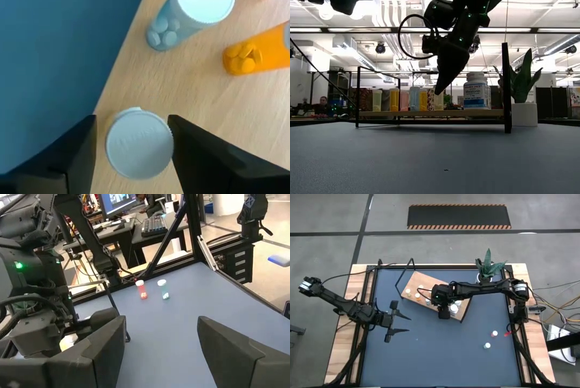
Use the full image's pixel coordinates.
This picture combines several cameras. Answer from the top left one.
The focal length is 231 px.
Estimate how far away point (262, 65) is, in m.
0.130
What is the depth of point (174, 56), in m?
0.153
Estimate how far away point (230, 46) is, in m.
0.155
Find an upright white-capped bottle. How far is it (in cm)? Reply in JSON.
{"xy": [139, 144], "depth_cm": 8.6}
